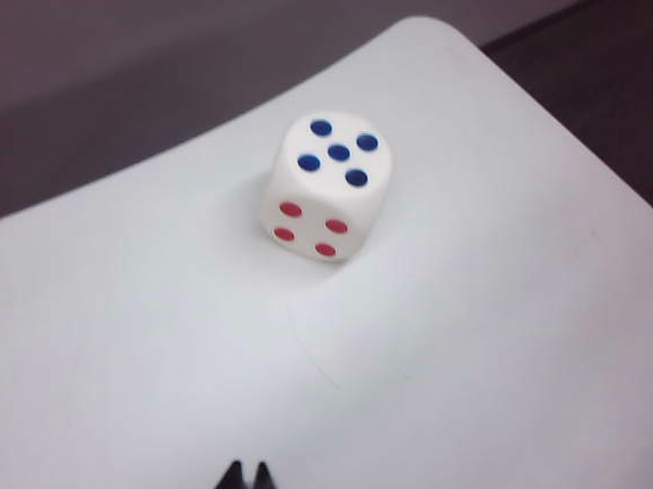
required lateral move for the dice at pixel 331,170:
Right.
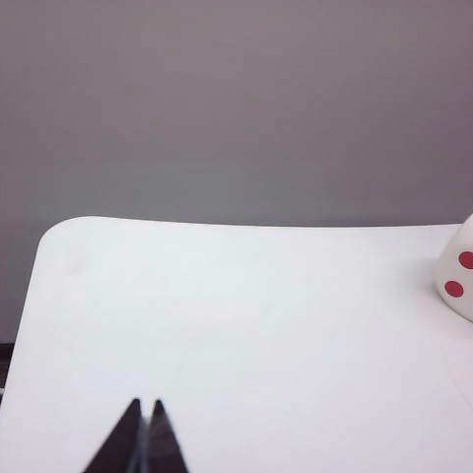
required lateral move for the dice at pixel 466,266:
Right.
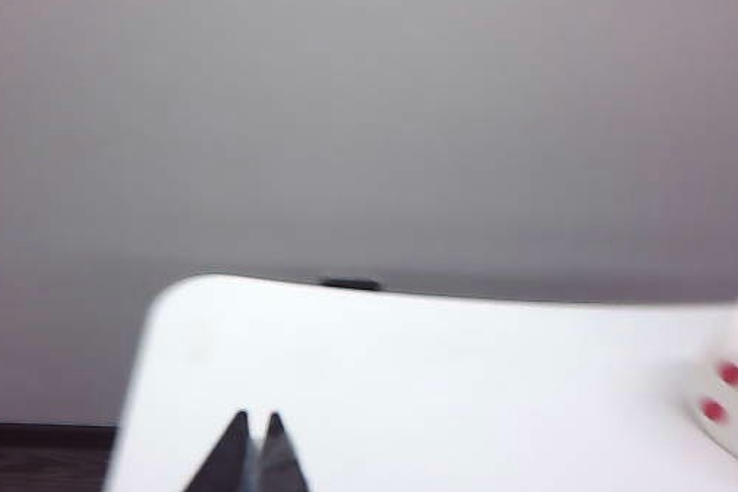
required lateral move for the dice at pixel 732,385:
Right.
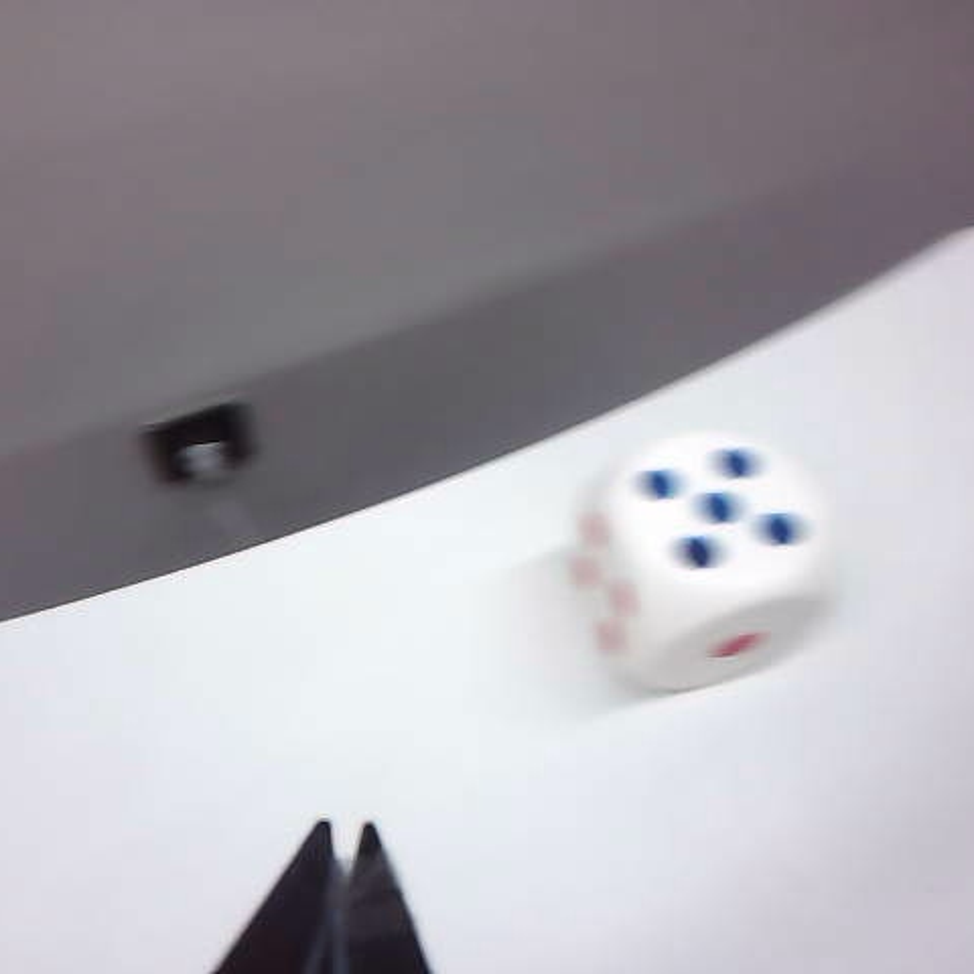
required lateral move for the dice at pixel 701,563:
Right.
